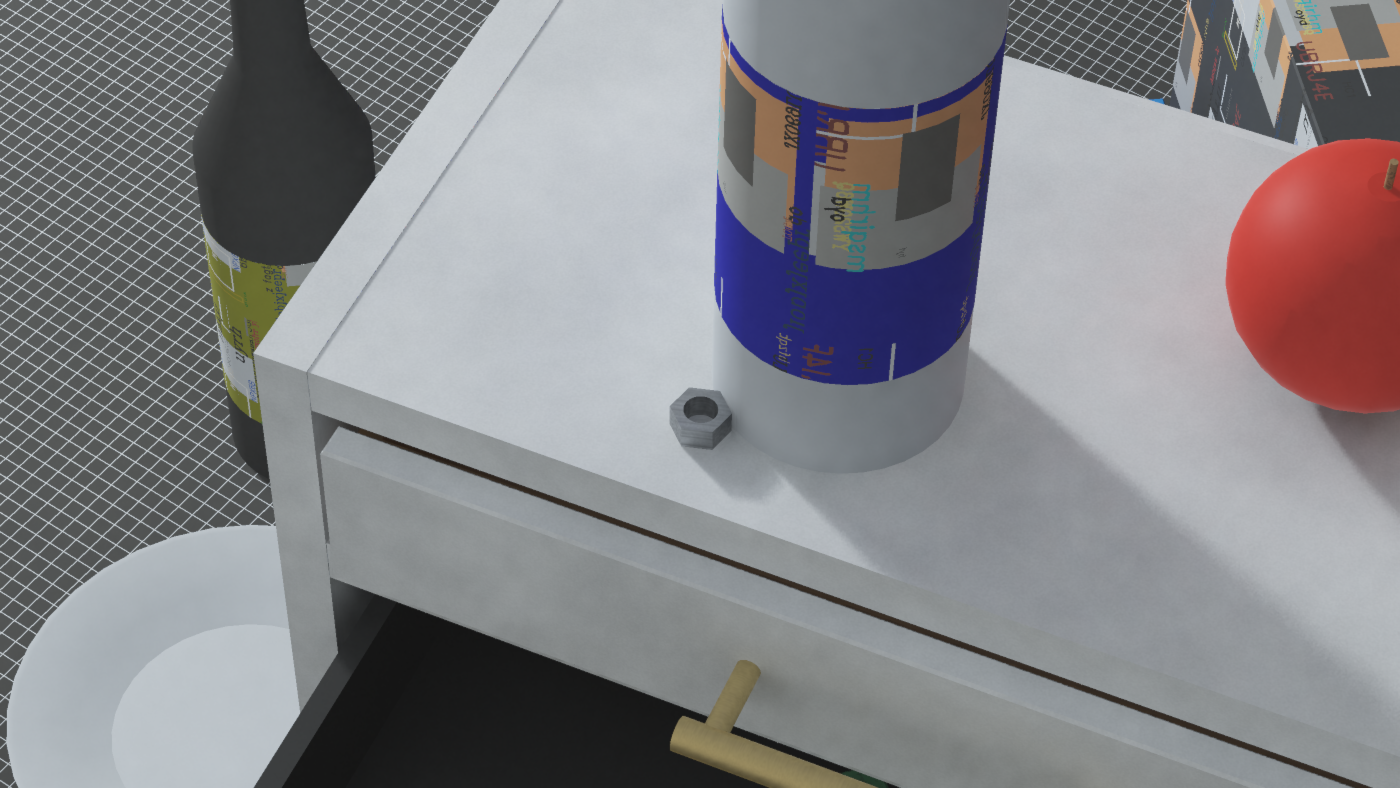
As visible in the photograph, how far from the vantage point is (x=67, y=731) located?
4.684ft

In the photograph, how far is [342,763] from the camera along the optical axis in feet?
3.577

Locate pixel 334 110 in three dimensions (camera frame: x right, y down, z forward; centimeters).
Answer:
(-15.2, -11.8, 138.7)

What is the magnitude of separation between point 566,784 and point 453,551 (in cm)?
12.3

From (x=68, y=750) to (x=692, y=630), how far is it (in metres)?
0.510

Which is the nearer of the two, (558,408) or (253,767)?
(558,408)

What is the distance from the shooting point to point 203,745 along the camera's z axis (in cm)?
143.3

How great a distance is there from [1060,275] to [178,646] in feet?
1.874

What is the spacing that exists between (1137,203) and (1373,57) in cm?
26.5

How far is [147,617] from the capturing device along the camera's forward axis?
1.469 m

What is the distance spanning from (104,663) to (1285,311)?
26.38 inches

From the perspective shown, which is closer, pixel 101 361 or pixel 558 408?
pixel 558 408

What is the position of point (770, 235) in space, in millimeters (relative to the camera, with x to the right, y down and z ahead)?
(19, -43, 914)

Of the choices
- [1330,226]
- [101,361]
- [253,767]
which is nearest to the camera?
[1330,226]

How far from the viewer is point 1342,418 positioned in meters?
0.996

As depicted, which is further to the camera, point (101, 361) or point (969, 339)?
point (101, 361)

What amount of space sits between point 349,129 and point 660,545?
458mm

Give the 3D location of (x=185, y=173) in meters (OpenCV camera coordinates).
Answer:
(-0.255, -0.109, 1.658)

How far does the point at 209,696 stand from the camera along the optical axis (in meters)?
1.450

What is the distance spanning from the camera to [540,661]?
1.136 m

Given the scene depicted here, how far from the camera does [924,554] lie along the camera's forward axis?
3.152ft

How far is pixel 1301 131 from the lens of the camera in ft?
4.179

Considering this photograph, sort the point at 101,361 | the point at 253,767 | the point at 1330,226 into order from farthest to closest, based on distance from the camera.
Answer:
the point at 101,361
the point at 253,767
the point at 1330,226
